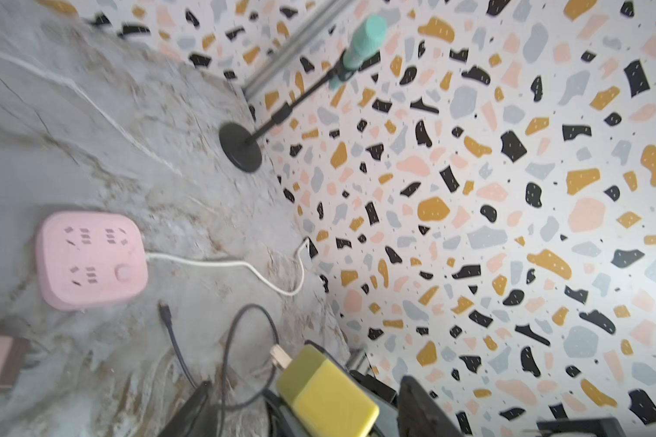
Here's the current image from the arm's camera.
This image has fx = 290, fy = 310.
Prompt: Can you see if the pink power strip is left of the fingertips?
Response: yes

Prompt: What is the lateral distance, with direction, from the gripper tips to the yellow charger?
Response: 0.3 in right

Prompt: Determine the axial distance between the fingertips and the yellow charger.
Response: 0.9 in

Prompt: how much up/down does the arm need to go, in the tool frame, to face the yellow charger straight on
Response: 1.4 in down

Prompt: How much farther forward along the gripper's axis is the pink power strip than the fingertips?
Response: 7.9 in

